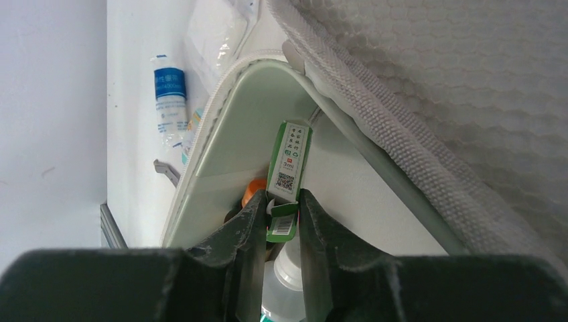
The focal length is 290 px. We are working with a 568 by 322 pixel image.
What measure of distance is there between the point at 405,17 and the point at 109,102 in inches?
28.76

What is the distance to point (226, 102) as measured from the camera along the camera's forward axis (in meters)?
0.146

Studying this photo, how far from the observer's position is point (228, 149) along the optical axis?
17.3 centimetres

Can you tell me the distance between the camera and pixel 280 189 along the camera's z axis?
141 mm

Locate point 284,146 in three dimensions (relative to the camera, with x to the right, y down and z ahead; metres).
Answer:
(-0.001, -0.008, 0.155)

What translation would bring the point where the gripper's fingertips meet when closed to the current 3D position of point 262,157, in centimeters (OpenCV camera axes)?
(-1.5, -1.9, 4.9)

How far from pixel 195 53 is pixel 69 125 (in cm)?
55.7

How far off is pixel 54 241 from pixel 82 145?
289 millimetres

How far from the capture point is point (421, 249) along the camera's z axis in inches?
5.95

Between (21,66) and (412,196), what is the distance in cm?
80.8

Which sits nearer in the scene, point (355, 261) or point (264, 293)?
point (355, 261)

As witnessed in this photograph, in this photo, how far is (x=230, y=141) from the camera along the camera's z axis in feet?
0.549

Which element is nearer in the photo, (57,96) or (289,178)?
(289,178)

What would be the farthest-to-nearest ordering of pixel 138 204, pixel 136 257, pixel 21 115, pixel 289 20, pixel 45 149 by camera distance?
pixel 45 149
pixel 21 115
pixel 138 204
pixel 289 20
pixel 136 257

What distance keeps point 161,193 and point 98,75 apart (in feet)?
1.421

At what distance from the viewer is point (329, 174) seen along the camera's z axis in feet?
0.628

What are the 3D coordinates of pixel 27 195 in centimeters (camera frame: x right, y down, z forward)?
(-63.2, 8.3, 69.6)

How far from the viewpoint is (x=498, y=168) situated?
0.054m

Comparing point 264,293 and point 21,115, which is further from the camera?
point 21,115

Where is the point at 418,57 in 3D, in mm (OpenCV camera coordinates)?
(30, -24, 66)

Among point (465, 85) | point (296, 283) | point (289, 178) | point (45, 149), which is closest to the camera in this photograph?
point (465, 85)

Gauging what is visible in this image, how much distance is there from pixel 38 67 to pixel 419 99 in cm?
80.8

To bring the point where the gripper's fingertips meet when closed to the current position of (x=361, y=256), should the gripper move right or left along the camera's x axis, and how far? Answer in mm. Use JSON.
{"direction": "right", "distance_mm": 19}

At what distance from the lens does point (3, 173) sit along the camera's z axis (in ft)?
2.127

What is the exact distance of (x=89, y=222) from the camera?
82.3 cm

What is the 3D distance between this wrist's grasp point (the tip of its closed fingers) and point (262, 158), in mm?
56

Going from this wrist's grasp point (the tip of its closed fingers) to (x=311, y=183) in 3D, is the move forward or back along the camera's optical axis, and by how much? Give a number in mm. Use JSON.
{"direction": "forward", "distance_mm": 54}
